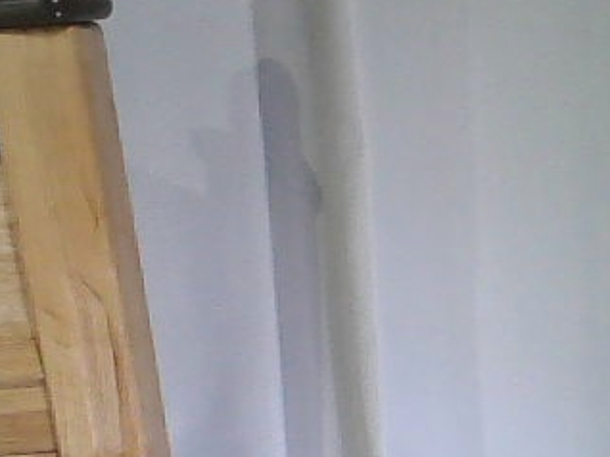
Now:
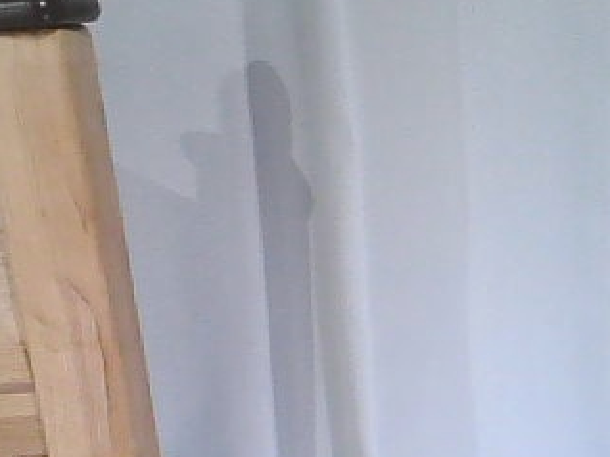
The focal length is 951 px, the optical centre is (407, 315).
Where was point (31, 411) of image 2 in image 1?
[43, 406]
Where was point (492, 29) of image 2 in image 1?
[501, 29]
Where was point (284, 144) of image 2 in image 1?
[294, 143]
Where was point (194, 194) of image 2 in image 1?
[204, 192]
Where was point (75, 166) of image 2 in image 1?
[87, 163]
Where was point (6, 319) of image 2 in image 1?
[18, 315]
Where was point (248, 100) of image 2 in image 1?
[258, 99]
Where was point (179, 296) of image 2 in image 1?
[188, 293]
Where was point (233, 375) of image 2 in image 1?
[241, 372]
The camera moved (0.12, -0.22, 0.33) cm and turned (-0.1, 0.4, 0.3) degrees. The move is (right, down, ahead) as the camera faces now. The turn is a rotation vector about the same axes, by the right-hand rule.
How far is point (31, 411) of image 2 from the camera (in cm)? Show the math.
Match in image 1: (43, 406)
Lens distortion: small
Without the rotation = (43, 406) rotated by (0.1, -0.4, -0.3) degrees = (36, 406)
Disparity in x = 36 - 31 = 5 px, too small to triangulate
Depth ≈ 67.8 cm
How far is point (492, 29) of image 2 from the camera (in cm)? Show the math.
Match in image 1: (501, 29)
Lens distortion: small
Without the rotation = (501, 29) rotated by (0.1, -0.4, -0.3) degrees = (493, 27)
Disparity in y = 27 - 29 = -2 px, too small to triangulate
Depth ≈ 72.9 cm
